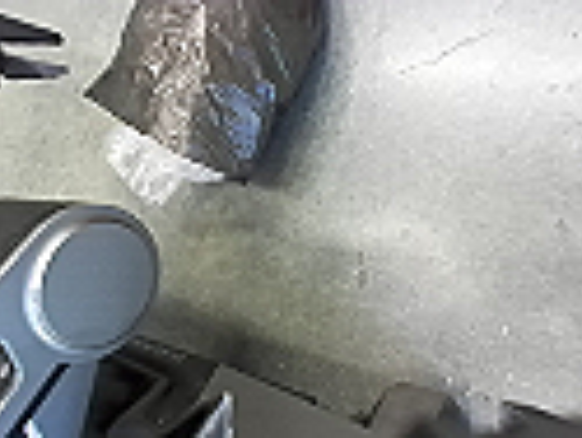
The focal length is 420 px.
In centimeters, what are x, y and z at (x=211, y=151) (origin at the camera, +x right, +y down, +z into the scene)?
(-9.1, -7.9, 49.3)

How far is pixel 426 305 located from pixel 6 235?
40.1cm

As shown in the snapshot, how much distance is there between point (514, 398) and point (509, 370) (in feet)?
0.086

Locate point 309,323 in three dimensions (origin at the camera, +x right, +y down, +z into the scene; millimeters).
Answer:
(25, 137, 549)

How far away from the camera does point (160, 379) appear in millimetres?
403

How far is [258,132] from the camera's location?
515mm

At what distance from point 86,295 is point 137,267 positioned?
45 millimetres

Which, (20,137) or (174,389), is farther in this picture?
(20,137)

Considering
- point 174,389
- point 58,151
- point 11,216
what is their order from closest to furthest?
point 11,216 → point 174,389 → point 58,151

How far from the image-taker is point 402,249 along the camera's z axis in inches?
19.29

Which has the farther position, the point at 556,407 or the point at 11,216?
the point at 556,407

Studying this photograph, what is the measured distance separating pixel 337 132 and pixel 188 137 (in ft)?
0.630

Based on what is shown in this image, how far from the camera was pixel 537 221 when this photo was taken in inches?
16.28

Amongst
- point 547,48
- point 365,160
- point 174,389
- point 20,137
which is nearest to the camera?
point 174,389

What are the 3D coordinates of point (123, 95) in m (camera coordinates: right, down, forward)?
(-0.208, -0.154, 0.532)

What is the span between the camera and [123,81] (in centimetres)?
53.5

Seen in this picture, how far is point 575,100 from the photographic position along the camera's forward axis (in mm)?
405

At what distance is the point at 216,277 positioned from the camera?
65.4 centimetres

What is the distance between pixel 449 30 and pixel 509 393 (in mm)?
403

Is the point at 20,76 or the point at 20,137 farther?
the point at 20,137

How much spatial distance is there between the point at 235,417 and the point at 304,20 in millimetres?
446

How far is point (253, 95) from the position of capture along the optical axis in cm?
49.8

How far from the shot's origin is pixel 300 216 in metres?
0.575
